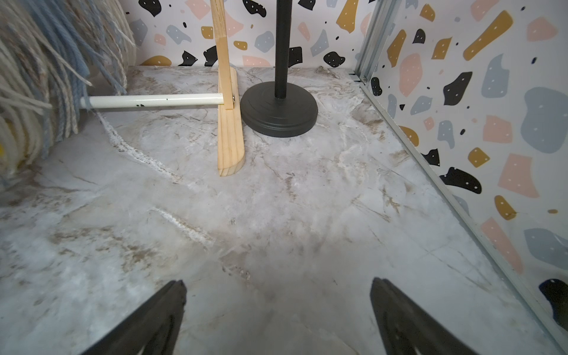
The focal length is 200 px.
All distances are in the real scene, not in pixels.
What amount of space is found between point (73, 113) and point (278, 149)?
0.791ft

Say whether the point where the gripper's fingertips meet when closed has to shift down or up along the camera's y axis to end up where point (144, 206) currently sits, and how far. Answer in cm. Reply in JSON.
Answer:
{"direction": "up", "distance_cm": 2.5}

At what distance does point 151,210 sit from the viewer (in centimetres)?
17.9

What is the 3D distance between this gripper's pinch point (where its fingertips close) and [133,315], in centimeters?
5.8

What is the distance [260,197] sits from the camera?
0.198 meters

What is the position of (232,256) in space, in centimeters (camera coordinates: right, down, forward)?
(-3.8, 6.0, 16.1)

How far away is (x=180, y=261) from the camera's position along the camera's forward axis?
0.155 metres

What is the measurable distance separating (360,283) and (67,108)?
34.5cm

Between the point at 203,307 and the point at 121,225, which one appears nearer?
the point at 203,307

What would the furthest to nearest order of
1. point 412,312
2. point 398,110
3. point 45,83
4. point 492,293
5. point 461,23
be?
point 398,110, point 461,23, point 45,83, point 492,293, point 412,312

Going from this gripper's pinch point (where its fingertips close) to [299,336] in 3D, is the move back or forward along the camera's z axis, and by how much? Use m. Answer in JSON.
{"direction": "forward", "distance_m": 0.038}

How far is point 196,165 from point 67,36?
19.5cm

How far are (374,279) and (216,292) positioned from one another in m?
0.121

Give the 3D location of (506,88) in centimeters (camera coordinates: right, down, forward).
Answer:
(25.0, -9.0, 21.9)

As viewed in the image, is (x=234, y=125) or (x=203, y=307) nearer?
(x=203, y=307)

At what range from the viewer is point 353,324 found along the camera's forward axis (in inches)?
5.54

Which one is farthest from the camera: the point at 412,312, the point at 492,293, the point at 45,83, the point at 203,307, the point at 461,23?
the point at 461,23

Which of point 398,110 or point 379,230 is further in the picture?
point 398,110

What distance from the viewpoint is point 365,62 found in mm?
406

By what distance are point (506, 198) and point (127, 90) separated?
0.506m

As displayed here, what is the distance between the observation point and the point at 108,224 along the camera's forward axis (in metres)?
0.167

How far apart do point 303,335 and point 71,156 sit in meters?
0.274

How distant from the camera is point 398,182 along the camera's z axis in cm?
22.5

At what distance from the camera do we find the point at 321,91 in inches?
13.29

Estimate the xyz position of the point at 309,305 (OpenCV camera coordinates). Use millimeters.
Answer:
(22, 88, 145)

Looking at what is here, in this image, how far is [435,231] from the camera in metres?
0.192

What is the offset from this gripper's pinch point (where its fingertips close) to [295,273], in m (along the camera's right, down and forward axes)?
(0.011, 0.021, 0.063)
